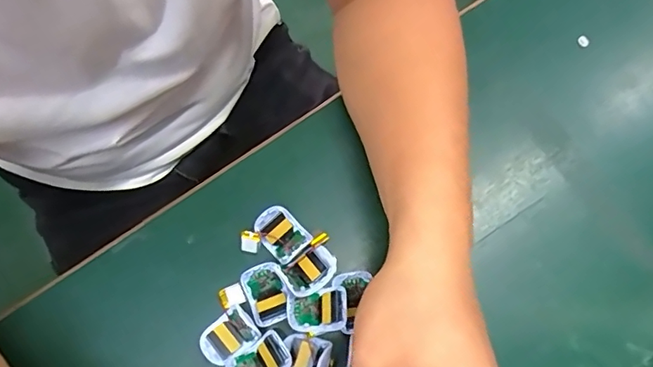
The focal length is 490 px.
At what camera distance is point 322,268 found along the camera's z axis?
13.86 inches

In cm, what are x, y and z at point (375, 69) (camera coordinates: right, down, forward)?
(3.3, -7.8, 33.8)

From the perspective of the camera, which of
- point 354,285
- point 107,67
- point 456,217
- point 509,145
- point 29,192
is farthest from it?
point 29,192

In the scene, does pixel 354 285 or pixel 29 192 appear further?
pixel 29 192

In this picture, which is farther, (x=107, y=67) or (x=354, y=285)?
(x=354, y=285)

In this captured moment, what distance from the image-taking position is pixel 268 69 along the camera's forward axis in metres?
0.533

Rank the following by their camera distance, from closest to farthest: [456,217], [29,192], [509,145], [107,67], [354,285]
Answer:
1. [456,217]
2. [107,67]
3. [354,285]
4. [509,145]
5. [29,192]

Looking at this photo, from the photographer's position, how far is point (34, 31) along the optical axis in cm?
24.7

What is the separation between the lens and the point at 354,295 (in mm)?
348

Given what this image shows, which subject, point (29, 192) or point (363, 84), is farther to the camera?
point (29, 192)

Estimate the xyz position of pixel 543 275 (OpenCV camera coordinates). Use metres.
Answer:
(0.163, 0.070, 0.369)

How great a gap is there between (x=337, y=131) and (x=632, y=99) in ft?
0.812

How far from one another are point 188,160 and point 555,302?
35.4 centimetres

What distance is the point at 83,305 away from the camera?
356 millimetres

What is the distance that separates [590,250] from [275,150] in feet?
0.843

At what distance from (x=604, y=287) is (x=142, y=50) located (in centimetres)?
36.8

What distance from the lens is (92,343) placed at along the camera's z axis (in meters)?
0.346

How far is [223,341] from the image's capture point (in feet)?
1.137

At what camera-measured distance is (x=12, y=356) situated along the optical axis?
332 mm

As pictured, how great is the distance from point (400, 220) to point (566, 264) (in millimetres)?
172

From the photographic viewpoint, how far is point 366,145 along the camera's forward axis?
354 millimetres

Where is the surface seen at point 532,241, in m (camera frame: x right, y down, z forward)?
(0.159, 0.045, 0.379)

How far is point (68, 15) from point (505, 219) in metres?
0.325
